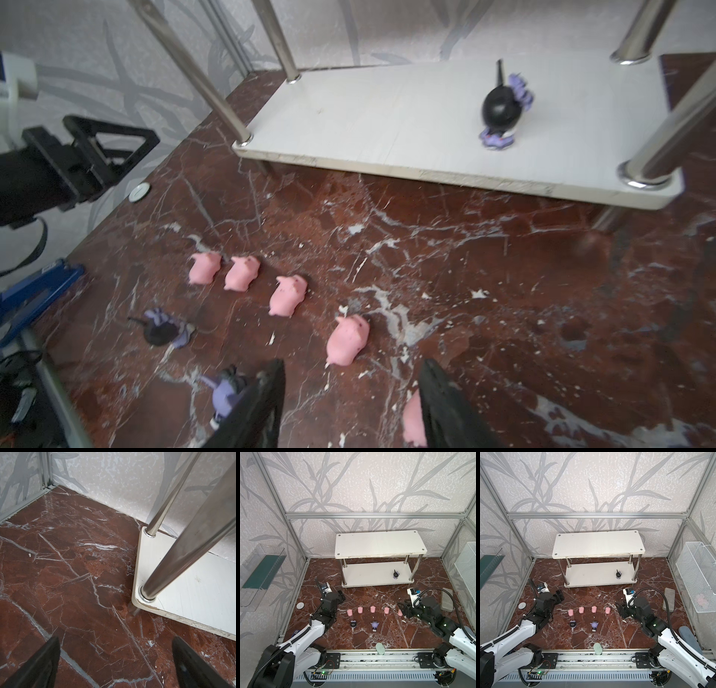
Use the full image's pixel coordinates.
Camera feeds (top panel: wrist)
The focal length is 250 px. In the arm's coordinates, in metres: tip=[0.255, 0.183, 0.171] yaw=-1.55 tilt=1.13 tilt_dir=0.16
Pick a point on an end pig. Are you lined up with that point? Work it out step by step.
End pig: pixel (411, 420)
Spot straight below the gripper: (406, 405)
Offset right in the image ≈ 0.006 m
Offset up in the image ≈ -0.010 m
Image right, in the arm's axes = (cos(yaw), sin(yaw)) = (cos(-1.55), sin(-1.55)) = (0.021, -1.000)
Image up, in the arm's axes = (-sin(yaw), cos(yaw)) = (1.000, 0.021)
Move = offset right × image right + offset up × image up = 0.006 × (0.021, -1.000) + (-0.010) × (1.000, 0.021) = (-0.010, -0.006) m
Target = tip + move = (0.255, 0.183) + (-0.010, -0.006) = (0.245, 0.177) m
Length of the move = √((-0.010)² + (-0.006)²) = 0.012 m
Lined up (within 0.02 m)? 0.012 < 0.02, so yes
